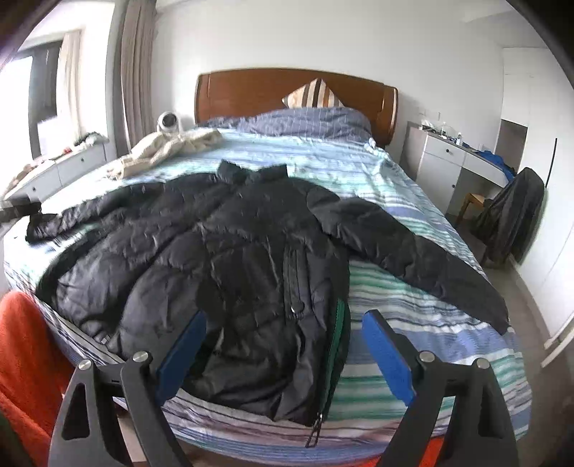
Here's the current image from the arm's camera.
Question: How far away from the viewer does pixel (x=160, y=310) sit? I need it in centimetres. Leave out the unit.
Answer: 18.7

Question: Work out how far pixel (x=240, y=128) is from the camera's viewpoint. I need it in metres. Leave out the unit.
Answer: 1.516

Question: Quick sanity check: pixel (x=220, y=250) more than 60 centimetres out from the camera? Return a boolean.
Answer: false

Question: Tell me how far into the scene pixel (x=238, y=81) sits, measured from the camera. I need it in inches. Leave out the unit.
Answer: 58.2

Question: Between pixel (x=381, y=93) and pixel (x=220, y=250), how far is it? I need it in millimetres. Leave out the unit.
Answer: 1886

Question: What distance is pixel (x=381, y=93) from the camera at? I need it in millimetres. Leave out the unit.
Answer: 1352

